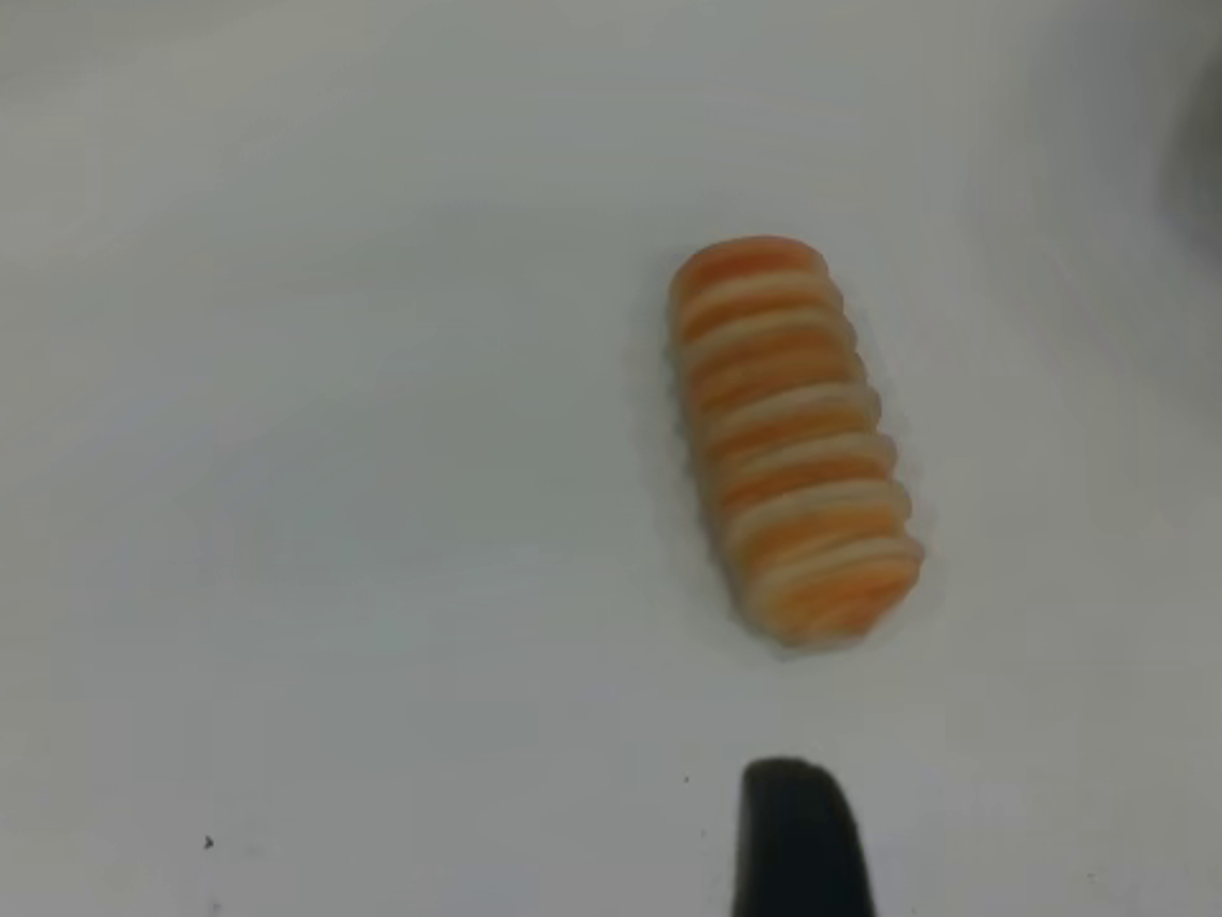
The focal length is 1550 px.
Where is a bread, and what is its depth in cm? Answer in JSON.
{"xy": [793, 433], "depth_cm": 50.8}
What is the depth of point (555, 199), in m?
0.595
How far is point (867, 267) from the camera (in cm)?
57.8
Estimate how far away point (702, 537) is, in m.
0.535
